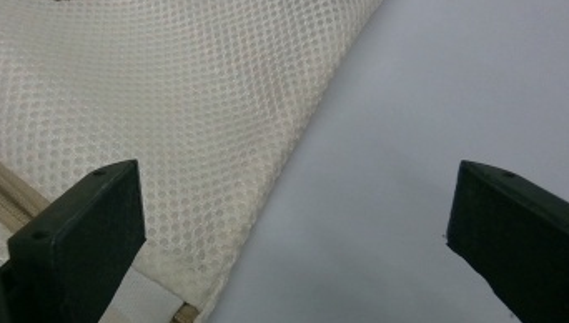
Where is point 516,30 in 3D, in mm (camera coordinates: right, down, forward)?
(133, -75, 213)

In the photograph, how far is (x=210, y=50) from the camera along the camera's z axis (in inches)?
6.12

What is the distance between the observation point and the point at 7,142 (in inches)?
4.72

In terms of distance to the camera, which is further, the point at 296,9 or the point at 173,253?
the point at 296,9

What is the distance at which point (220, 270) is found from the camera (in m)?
0.115

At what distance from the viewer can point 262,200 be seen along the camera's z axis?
0.129 m

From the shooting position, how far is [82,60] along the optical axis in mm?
142

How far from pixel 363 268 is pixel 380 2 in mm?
132

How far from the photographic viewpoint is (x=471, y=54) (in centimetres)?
19.5

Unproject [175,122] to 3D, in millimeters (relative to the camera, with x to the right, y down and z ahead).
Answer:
(-42, -15, 137)

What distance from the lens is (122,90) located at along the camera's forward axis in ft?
0.454

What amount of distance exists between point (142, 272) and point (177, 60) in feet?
0.303

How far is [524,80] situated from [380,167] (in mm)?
105

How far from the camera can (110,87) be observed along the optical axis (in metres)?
0.138

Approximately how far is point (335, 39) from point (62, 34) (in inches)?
4.61

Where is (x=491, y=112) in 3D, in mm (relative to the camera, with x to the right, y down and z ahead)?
(98, -23, 176)

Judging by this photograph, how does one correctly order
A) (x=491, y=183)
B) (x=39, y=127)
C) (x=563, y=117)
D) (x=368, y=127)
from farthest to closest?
(x=563, y=117) > (x=368, y=127) > (x=39, y=127) > (x=491, y=183)

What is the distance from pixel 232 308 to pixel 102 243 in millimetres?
55

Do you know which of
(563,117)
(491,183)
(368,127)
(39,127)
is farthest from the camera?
(563,117)

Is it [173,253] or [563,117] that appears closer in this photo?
[173,253]

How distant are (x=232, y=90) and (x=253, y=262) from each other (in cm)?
6.9

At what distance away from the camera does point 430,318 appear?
0.405ft

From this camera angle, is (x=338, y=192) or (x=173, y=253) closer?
(x=173, y=253)
